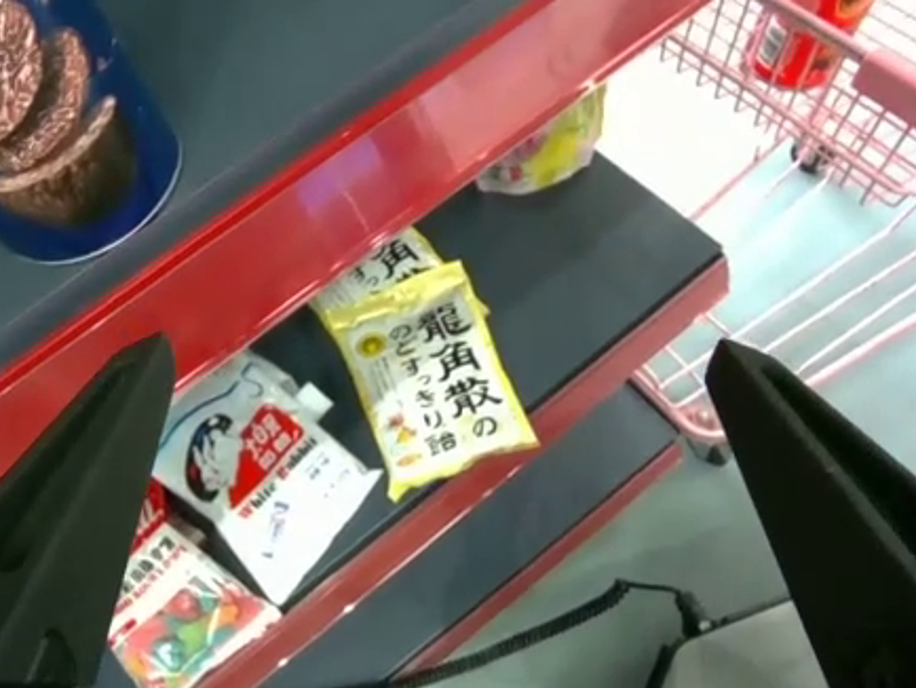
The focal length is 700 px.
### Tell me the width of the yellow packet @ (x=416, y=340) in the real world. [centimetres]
It measures about 12 centimetres.

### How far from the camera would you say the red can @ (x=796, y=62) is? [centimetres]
Depth: 51 centimetres.

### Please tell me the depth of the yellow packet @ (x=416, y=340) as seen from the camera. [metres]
That's 0.63 metres.

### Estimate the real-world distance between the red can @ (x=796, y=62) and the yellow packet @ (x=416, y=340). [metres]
They're about 0.36 metres apart.

